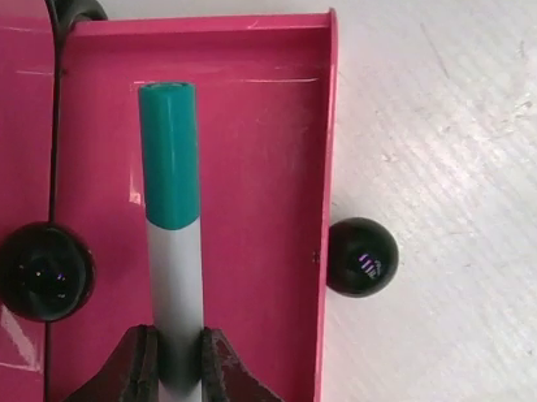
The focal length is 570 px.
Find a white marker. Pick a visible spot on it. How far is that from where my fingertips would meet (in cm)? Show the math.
Where the fingertips would meet: pixel (183, 342), depth ≈ 14.9 cm
White marker: pixel (167, 98), depth ≈ 11.0 cm
Ahead = object depth - fingertip depth = 11.0 - 14.9 = -3.9 cm
Right of the fingertips ≈ -0.3 cm
Down from the fingertips ≈ -5.2 cm
Total distance = √(ahead² + right² + down²) = √((-3.9)² + (-0.3)² + (-5.2)²) = 6.5 cm
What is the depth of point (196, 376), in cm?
13.7
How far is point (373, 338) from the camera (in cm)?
24.0
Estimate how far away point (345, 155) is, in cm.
23.3
